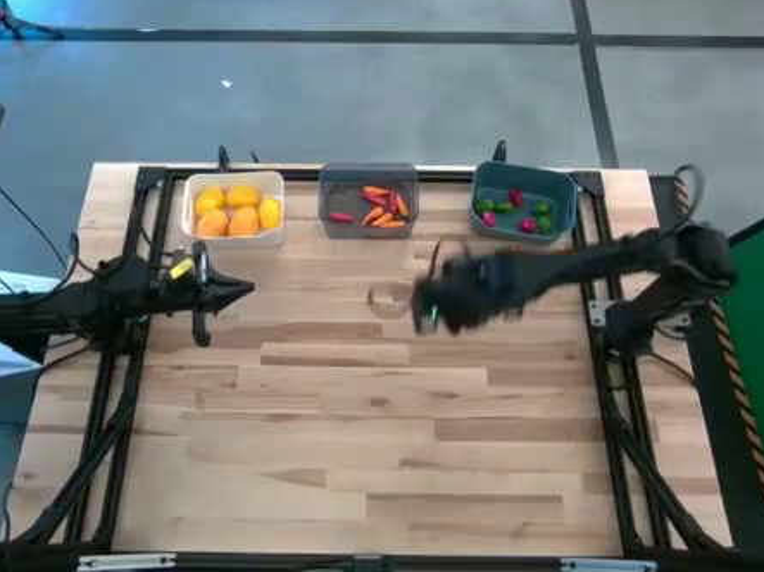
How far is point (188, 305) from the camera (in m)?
0.89
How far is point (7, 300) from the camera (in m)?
0.83
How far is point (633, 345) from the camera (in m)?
0.91
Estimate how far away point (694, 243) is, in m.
0.68
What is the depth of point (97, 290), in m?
0.86
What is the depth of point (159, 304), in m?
0.87
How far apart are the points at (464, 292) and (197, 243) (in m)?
0.46
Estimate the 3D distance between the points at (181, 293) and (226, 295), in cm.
7.3
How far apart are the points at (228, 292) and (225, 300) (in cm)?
2.3
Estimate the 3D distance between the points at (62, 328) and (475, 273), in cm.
66.5
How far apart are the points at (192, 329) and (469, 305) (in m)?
0.42
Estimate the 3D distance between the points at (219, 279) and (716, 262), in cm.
70.7
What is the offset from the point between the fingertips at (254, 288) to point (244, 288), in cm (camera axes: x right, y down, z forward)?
-1.5, -0.1, -1.2
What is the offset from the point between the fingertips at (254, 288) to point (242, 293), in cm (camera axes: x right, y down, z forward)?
-1.8, 0.8, -0.9
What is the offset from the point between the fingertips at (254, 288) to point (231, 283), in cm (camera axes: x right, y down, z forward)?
-3.5, -0.9, -1.2
